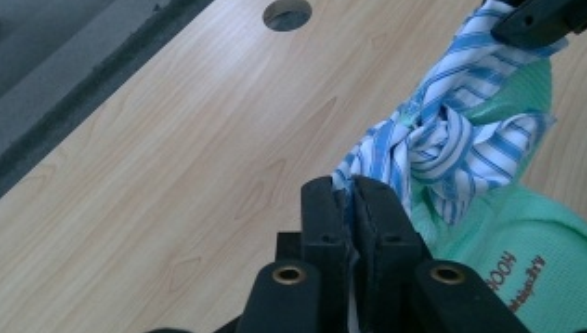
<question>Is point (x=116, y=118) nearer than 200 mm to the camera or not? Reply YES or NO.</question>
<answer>NO.</answer>
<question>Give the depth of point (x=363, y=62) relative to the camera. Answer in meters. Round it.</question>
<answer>Along the camera's viewing axis, point (x=363, y=62) is 0.36 m out.</answer>
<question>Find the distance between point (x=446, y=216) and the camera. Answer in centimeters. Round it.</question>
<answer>Point (x=446, y=216) lies at roughly 14 cm from the camera.</answer>
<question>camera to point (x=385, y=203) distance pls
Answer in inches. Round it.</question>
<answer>The range from the camera to point (x=385, y=203) is 3 in.</answer>
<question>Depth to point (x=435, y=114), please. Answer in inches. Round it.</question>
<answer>The distance from the camera to point (x=435, y=114) is 5 in.</answer>
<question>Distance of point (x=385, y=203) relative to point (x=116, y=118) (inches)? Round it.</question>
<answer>The straight-line distance between point (x=116, y=118) and point (x=385, y=203) is 14 in.</answer>
